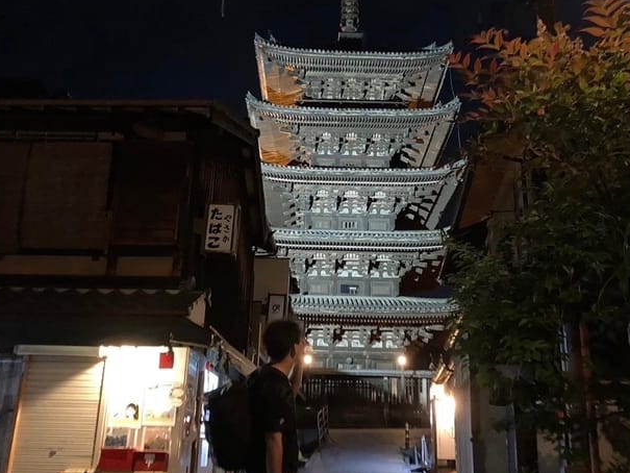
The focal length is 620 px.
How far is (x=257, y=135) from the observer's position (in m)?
11.9

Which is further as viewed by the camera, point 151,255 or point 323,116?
point 323,116

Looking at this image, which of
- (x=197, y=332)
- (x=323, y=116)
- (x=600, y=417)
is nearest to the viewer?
(x=600, y=417)

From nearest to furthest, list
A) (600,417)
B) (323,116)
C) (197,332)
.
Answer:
(600,417), (197,332), (323,116)

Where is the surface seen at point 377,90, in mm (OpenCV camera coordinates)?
(3260, -7641, 31905)

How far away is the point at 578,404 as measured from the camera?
15.6ft

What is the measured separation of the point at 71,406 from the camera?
934 cm

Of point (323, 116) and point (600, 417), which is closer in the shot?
point (600, 417)

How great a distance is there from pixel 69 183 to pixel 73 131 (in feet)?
3.44

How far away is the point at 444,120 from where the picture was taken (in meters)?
29.4

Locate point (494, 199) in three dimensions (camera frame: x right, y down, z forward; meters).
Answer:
(3.00, -0.62, 10.30)

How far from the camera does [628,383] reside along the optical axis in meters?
4.29

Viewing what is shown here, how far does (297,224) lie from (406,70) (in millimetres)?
9623

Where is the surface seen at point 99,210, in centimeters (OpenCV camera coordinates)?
(-359, -43, 1043)

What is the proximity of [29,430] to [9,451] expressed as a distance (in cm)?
35

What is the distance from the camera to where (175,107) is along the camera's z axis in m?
10.8

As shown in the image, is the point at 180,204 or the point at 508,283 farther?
the point at 180,204

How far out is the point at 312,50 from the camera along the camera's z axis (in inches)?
1188

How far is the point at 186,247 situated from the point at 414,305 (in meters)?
21.1

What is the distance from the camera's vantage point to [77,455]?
9.17m

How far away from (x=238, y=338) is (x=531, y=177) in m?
9.46

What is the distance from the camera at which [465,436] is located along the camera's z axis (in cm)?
1245

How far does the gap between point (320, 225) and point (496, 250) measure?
87.0 ft
